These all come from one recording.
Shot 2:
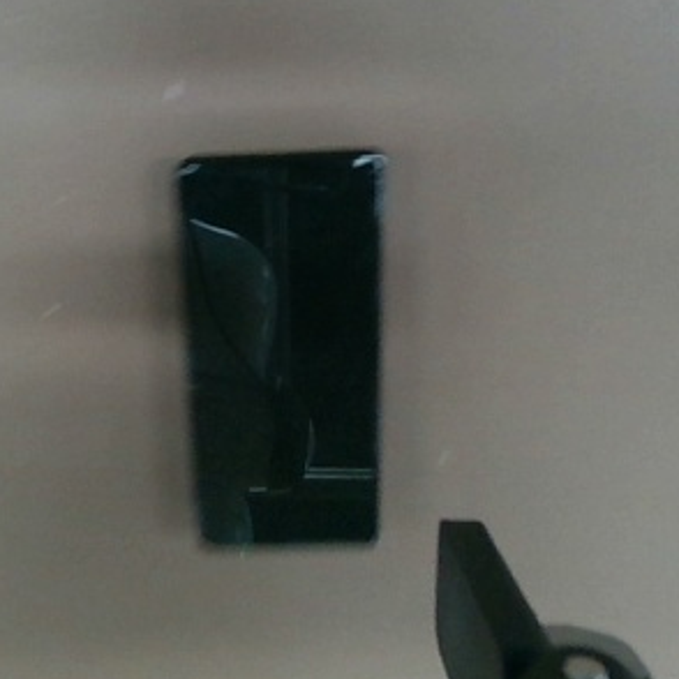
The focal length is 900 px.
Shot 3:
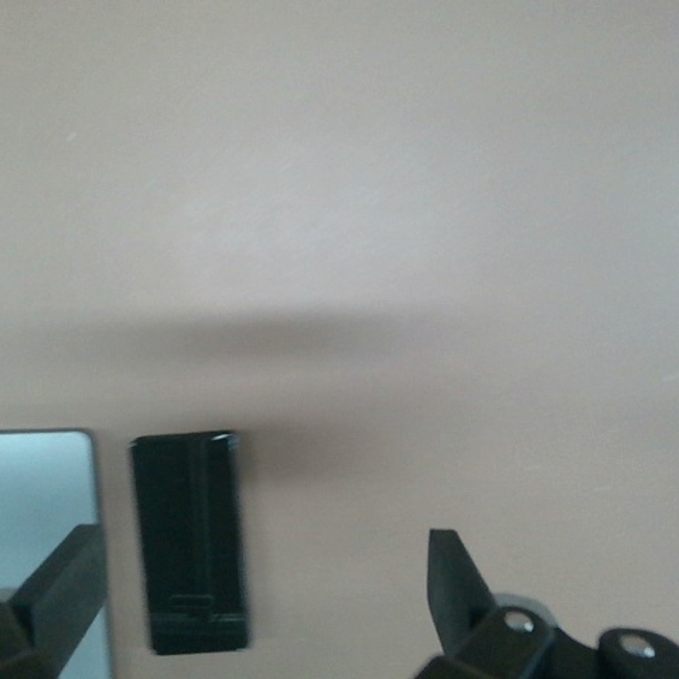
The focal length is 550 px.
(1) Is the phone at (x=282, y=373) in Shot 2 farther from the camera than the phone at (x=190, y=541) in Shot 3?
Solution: No
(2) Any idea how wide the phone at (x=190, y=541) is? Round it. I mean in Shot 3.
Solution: 7 centimeters
